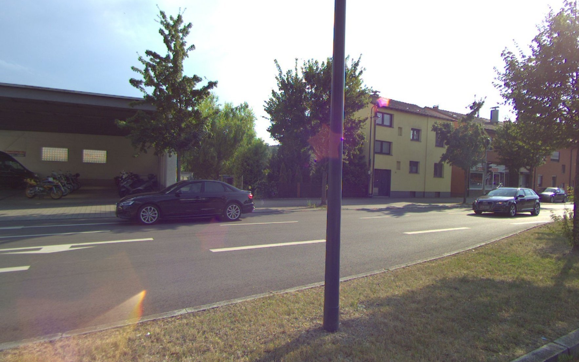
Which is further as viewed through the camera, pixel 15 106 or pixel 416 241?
pixel 15 106

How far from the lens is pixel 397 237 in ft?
27.9

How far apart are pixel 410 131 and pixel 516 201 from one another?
13.3 metres

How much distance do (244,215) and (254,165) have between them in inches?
513

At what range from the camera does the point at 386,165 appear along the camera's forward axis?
87.6ft

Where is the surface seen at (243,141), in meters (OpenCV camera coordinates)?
(-3.36, -2.76, 23.67)

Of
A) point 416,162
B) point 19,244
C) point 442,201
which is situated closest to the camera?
point 19,244

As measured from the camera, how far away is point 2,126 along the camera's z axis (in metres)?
25.7

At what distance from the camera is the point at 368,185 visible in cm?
2566

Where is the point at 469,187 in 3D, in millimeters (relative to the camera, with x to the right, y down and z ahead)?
(18498, 655, 33499)

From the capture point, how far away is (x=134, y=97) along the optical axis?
54.3 ft

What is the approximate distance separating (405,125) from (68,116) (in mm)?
25489

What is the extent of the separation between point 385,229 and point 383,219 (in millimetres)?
2675

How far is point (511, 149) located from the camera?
95.7 feet

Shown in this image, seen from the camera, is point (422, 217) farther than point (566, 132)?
Yes

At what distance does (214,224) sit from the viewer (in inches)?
390

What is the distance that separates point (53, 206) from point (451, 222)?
15.8 m

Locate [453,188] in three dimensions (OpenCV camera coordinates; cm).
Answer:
(1722, 72, 3407)

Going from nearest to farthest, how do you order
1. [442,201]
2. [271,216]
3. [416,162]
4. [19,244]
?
[19,244], [271,216], [442,201], [416,162]

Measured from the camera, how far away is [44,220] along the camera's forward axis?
398 inches

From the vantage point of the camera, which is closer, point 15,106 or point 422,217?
point 422,217

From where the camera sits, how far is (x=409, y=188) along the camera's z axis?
93.0ft

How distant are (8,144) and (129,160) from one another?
32.7 ft
